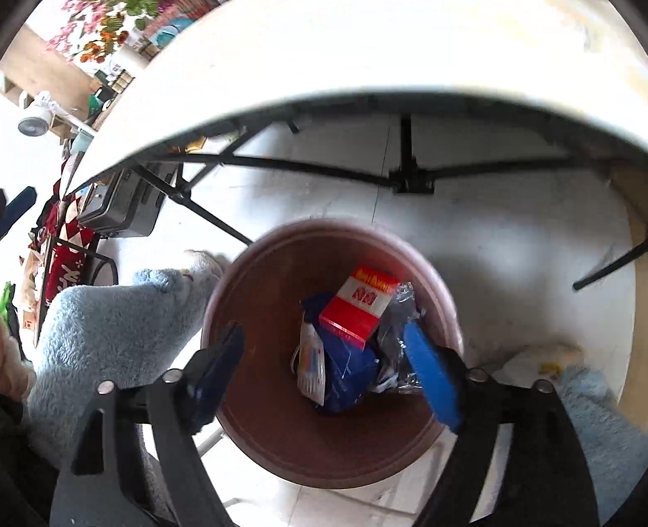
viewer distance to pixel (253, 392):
283 millimeters
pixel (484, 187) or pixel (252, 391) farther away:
pixel (484, 187)
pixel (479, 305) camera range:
454 millimeters
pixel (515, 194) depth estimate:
472 millimeters
